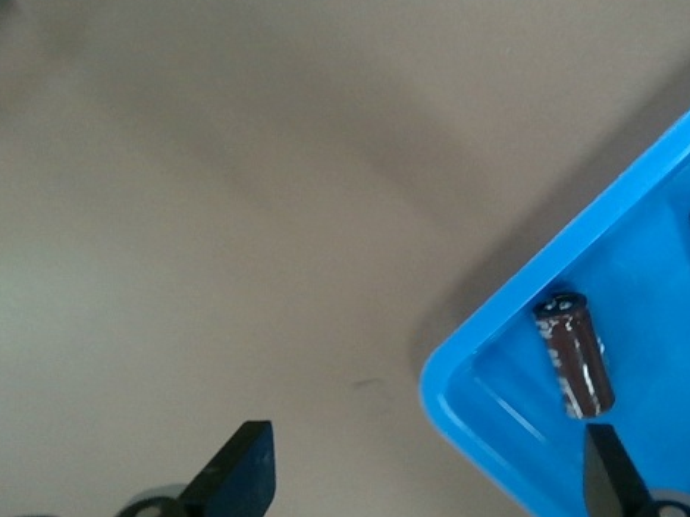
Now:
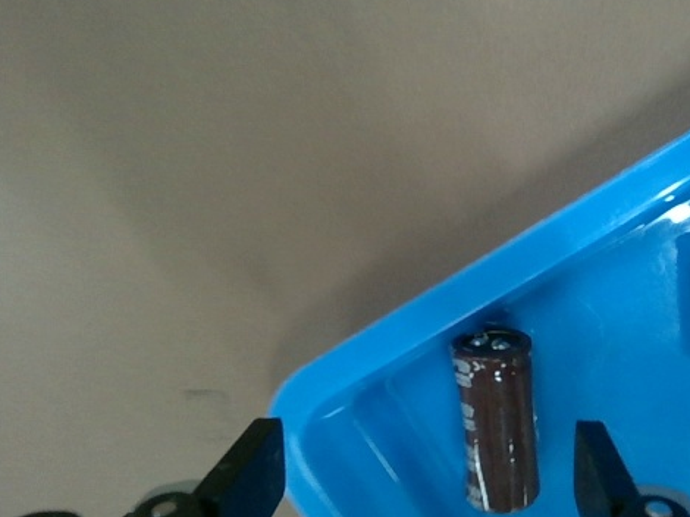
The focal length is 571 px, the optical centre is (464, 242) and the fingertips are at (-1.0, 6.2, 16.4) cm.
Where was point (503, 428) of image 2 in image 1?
[580, 360]
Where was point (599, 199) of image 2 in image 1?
[612, 192]
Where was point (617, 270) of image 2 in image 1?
[636, 236]
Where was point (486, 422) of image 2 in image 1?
[568, 358]
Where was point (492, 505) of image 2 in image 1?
[584, 413]
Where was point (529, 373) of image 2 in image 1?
[589, 320]
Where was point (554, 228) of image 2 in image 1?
[585, 219]
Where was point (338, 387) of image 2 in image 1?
[462, 357]
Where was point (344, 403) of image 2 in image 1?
[467, 367]
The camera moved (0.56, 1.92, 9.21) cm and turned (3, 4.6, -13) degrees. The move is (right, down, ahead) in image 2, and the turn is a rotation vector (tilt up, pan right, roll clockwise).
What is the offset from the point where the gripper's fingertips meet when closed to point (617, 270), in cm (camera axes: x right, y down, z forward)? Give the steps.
In image 1: (636, 236)
Lens distortion: small
Without the rotation = (636, 236) rotated by (-3, -4.6, 13) degrees = (581, 299)
Shift in x = 581 - 617 = -36 px
Pixels from centre = 581 - 464 = 117 px
Depth = (focal length · move right - pixels from centre · move ahead) / shift = (571 · 0.56 - 117 · 9.21) / (-36) = (319.76 - 1077.57) / (-36) = -757.81 / (-36) = 21.1 cm
Right of the camera = (x - centre x) · depth / focal length = (617 - 464) · 21.1 / 571 = 5.7 cm
Down from the camera = (y - centre y) · depth / focal length = (270 - 242) · 21.1 / 571 = 1.0 cm
From the fingertips = (right, down, depth) - fingertips = (5.7, 1.0, 21.1) - (-1.0, 6.2, 16.4) = (6.7, -5.2, 4.7) cm
Would the fingertips close on that exact spot? no
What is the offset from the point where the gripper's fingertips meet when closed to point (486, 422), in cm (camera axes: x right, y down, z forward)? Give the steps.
In image 1: (568, 358)
Lens distortion: small
Without the rotation = (568, 358) rotated by (-3, -4.6, 13) degrees = (491, 403)
Shift in y = 403 - 422 = -19 px
Pixels from centre = 403 - 242 = 161 px
Depth = (focal length · move down - pixels from centre · move ahead) / shift = (571 · 1.92 - 161 · 9.21) / (-19) = (1096.32 - 1482.81) / (-19) = -386.49 / (-19) = 20.3 cm
Right of the camera = (x - centre x) · depth / focal length = (486 - 464) · 20.3 / 571 = 0.8 cm
Down from the camera = (y - centre y) · depth / focal length = (422 - 242) · 20.3 / 571 = 6.4 cm
From the fingertips = (right, down, depth) - fingertips = (0.8, 6.4, 20.3) - (-1.0, 6.2, 16.4) = (1.8, 0.2, 3.9) cm
Would the fingertips close on that exact spot? no
